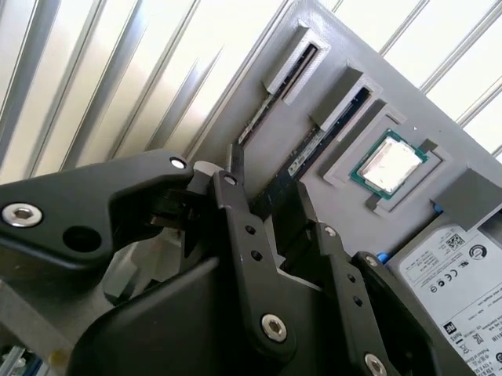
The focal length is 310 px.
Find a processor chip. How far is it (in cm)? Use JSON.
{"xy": [393, 160], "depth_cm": 19.3}
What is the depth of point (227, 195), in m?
0.108
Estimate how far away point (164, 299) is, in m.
0.064
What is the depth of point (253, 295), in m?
0.067
